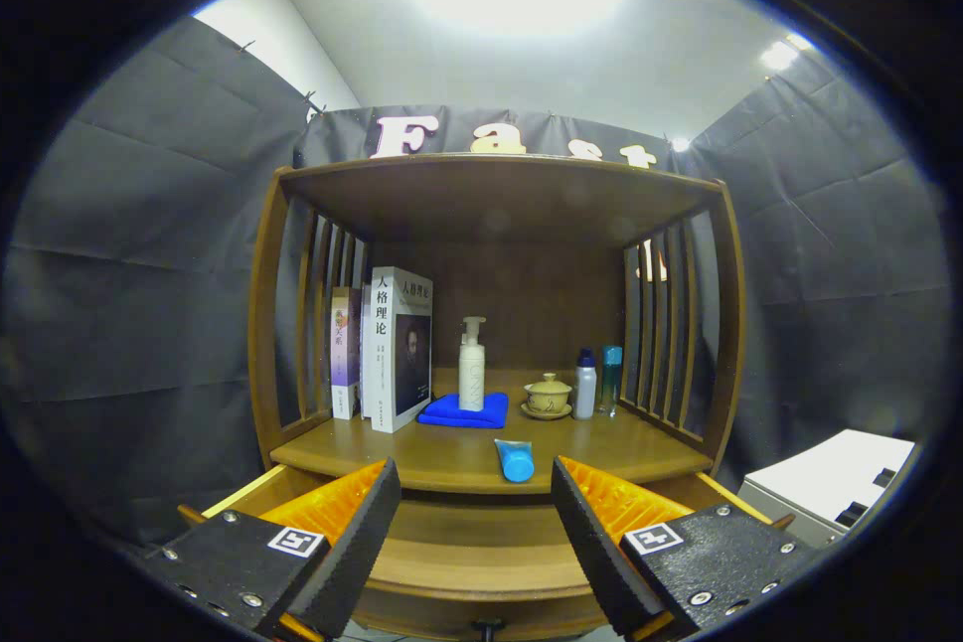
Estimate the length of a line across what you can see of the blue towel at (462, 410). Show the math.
Real size: about 13.9 cm
Edge pixels: (423, 410), (507, 410)
Size in pixels = 507 - 423 = 84 px
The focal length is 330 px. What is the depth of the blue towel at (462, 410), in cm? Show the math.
Distance = focal length * real size / size in pixels = 330 * 13.9 / 84 = 54.6 cm
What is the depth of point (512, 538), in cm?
32.4
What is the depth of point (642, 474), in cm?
29.3
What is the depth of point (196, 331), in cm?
66.6
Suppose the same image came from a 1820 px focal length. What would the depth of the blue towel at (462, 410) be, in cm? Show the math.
Distance = focal length * real size / size in pixels = 1820 * 13.9 / 84 = 301.2 cm
